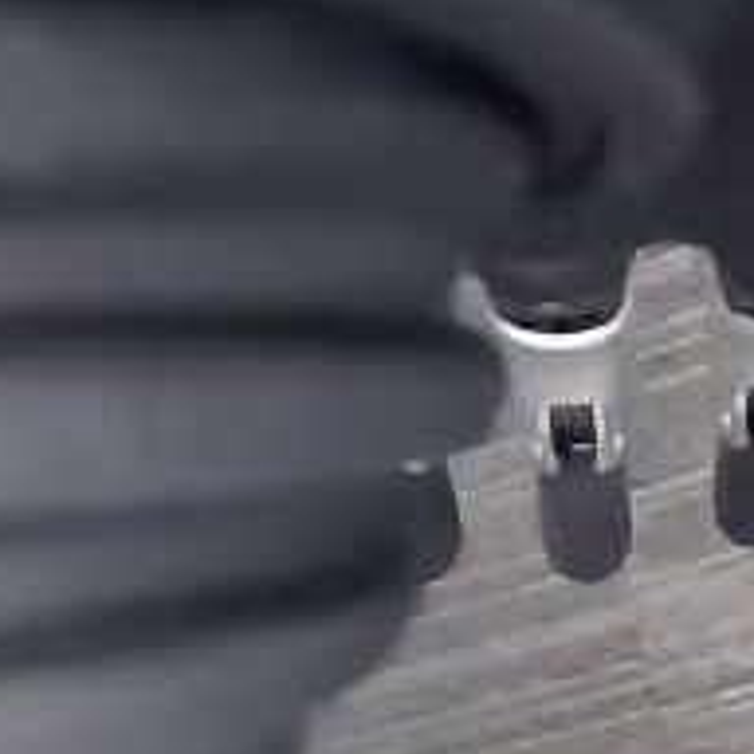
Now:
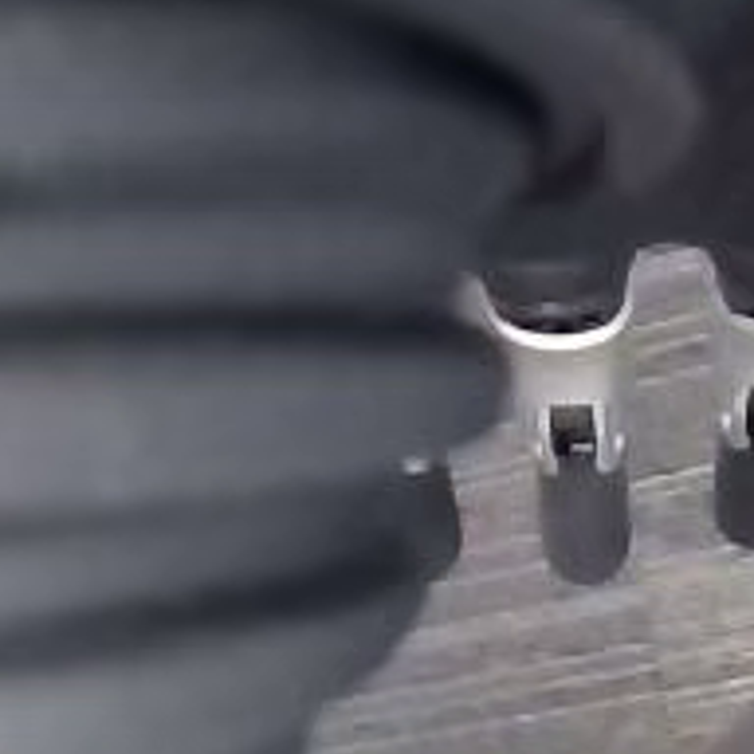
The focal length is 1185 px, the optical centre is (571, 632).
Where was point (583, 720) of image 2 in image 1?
[580, 742]
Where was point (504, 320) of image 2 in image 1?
on the gripper
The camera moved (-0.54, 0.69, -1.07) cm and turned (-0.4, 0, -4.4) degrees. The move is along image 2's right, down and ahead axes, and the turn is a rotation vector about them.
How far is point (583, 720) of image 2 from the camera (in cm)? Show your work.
In image 1: (580, 742)
Lens distortion: small
Corrected for the turn = (580, 742) rotated by (0.4, 0, 4.4) degrees = (572, 734)
Shift in y = 734 - 720 = 14 px
Pixels from centre = 734 - 632 = 102 px
Depth = (focal length × move down - pixels from centre × move ahead) / shift = (1185 × 0.69 - 102 × (-1.07)) / 14 = (817.65 - (-109.14)) / 14 = 926.79 / 14 = 66.2 cm
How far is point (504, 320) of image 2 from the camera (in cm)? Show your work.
In image 1: it moves with the camera, so can't triangulate
Depth ≈ 11.9 cm
